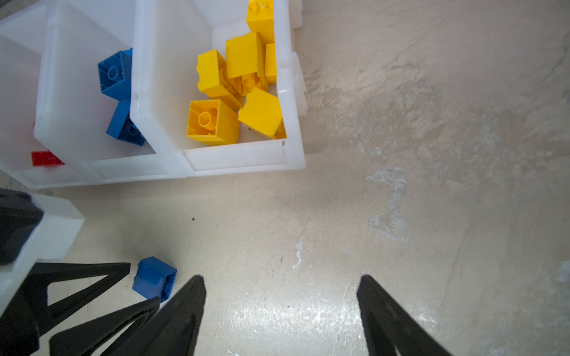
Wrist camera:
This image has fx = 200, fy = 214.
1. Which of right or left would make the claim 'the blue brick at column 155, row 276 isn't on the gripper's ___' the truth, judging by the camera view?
Right.
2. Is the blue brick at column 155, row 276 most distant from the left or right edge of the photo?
Right.
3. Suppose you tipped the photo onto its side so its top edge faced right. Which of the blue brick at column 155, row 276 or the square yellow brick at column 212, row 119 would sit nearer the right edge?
The square yellow brick.
